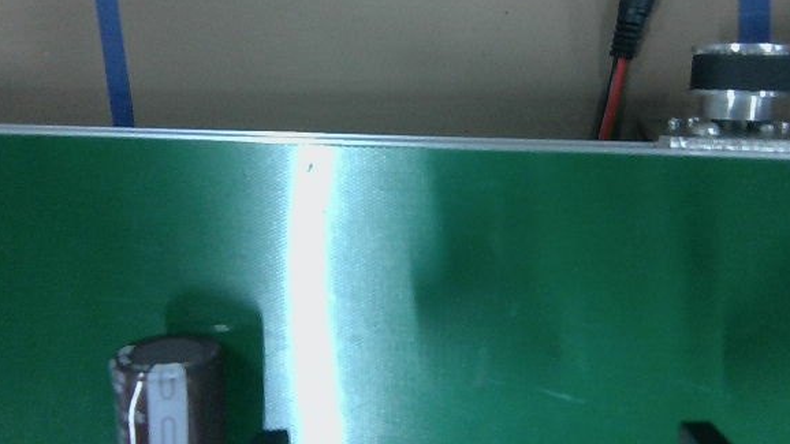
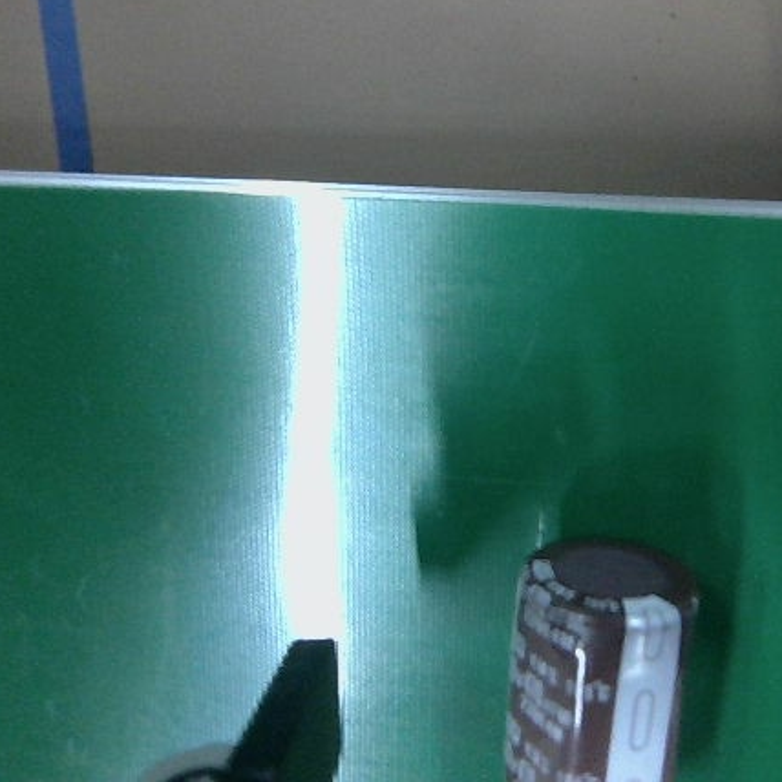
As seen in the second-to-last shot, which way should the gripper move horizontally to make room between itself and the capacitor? right
